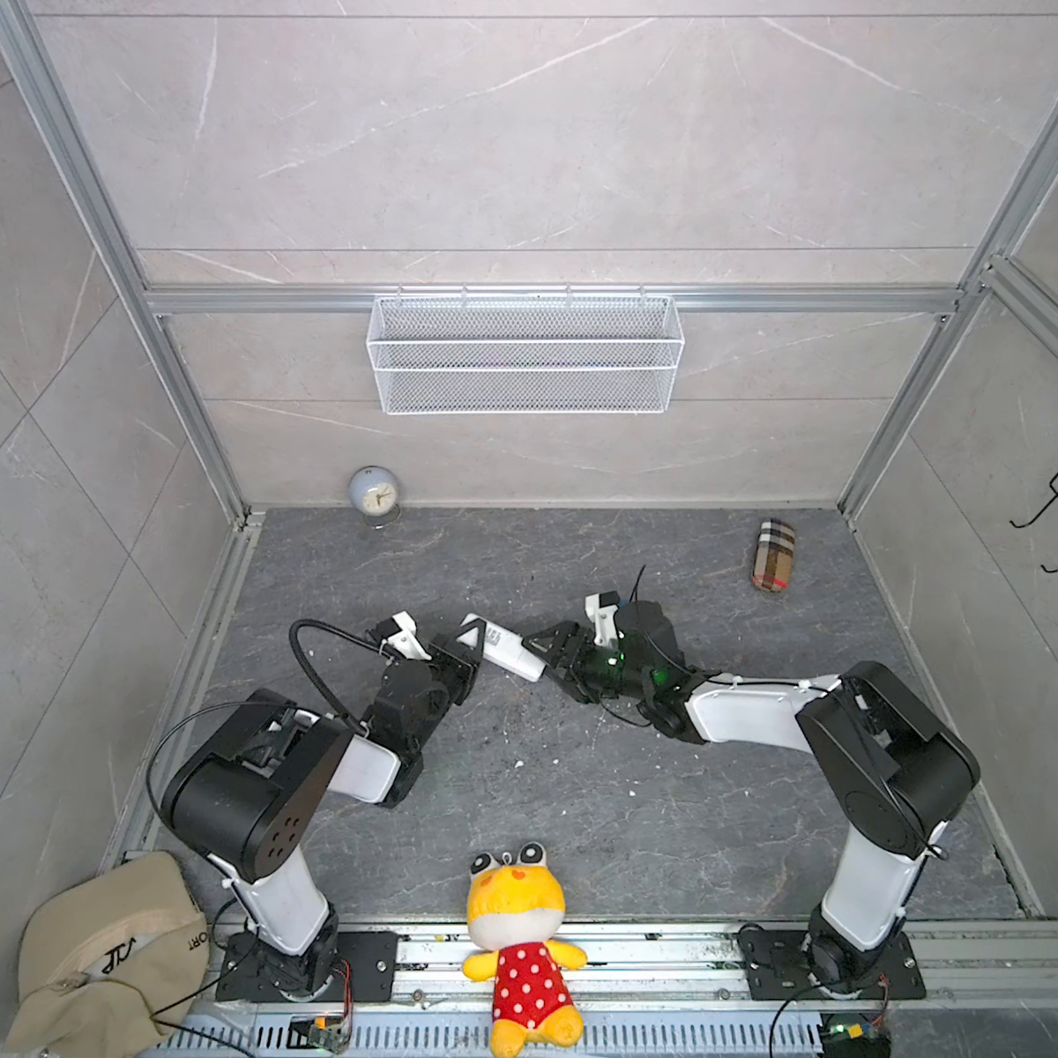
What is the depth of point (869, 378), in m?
1.055
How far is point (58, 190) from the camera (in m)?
0.796
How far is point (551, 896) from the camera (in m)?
0.741
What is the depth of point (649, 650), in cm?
73.7
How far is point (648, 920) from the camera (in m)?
0.792
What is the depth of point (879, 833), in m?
0.505
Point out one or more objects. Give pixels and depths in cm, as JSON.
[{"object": "aluminium rail", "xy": [971, 967], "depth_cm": 76.5}, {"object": "yellow frog plush toy", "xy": [516, 901], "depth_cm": 72.6}, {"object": "small round clock", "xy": [372, 488], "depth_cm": 115.7}, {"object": "white wire mesh basket", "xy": [617, 359], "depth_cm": 90.3}, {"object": "plaid cylindrical can", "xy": [774, 544], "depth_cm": 113.2}]
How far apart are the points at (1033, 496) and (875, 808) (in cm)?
62.9
